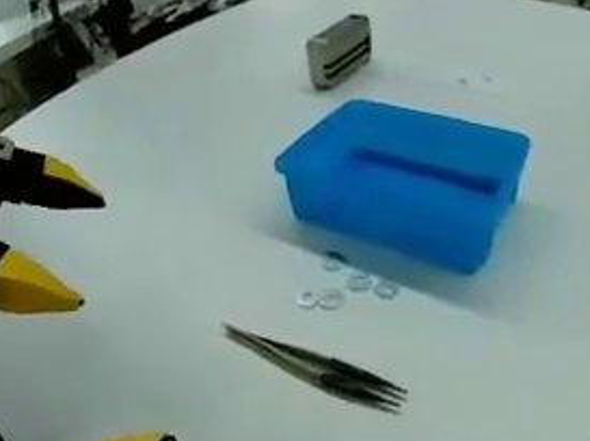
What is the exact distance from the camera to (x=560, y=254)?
0.284 m

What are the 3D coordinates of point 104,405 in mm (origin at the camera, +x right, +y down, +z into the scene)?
(-125, 114, 255)

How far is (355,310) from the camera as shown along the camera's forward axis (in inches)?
11.12

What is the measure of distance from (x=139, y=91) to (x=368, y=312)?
537 millimetres

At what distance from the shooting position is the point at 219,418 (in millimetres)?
239

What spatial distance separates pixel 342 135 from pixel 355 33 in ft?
0.740

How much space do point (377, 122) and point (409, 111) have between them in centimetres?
3.3

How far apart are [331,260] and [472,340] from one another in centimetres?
11.4

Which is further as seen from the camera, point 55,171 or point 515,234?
point 515,234

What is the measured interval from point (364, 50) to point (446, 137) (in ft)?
0.891

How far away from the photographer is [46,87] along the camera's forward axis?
2310 mm

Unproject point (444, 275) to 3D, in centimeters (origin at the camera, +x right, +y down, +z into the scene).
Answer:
(9.8, 3.7, 29.0)

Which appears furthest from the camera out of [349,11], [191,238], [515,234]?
[349,11]

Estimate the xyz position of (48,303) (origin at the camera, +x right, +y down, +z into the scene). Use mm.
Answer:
(-119, 38, 194)

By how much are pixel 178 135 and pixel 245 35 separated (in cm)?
36.6

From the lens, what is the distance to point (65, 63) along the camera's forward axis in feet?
6.025

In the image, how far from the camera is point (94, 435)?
23.9cm

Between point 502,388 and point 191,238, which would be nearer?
point 502,388

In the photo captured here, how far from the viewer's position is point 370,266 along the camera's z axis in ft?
1.014

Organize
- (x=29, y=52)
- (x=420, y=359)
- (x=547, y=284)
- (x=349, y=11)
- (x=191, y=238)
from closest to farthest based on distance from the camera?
(x=420, y=359), (x=547, y=284), (x=191, y=238), (x=349, y=11), (x=29, y=52)

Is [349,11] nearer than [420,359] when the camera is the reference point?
No

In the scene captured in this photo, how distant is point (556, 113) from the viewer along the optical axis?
43.4 cm

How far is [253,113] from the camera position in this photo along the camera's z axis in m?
0.524
